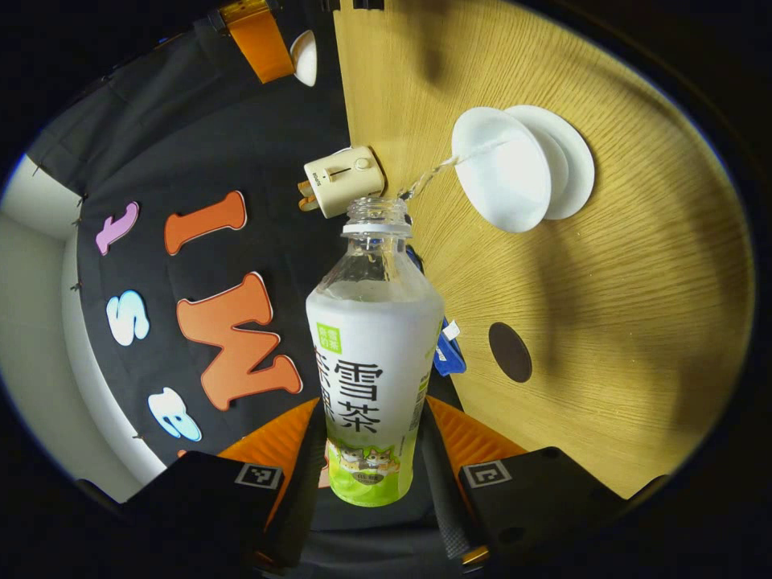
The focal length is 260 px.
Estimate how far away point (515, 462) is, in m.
0.06
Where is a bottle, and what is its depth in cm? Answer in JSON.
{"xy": [373, 302], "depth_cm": 8.4}
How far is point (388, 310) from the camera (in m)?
0.08
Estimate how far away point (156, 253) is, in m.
0.59
